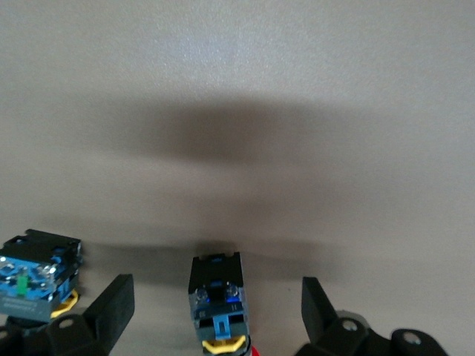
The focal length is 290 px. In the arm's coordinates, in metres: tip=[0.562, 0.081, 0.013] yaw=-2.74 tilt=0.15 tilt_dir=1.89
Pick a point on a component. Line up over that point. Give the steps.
Component: at (40, 262)
Where the gripper would land: (220, 283)
Offset right in the image ~ -0.094 m
Offset up in the image ~ 0.018 m
Image right, in the arm's axes = (cos(yaw), sin(yaw)) = (cos(-2.74), sin(-2.74)) = (-0.920, -0.391)
Image up, in the arm's axes = (-sin(yaw), cos(yaw)) = (0.391, -0.920)
Move = offset right * image right + offset up * image up = -0.094 * (-0.920, -0.391) + 0.018 * (0.391, -0.920) = (0.094, 0.020) m
New position = tip + move = (0.562, 0.081) + (0.094, 0.020) = (0.656, 0.101) m
Distance to move = sqrt(0.094**2 + 0.020**2) = 0.096 m
Lined up before moving (within 0.02 m)? 0.096 >= 0.02, so no
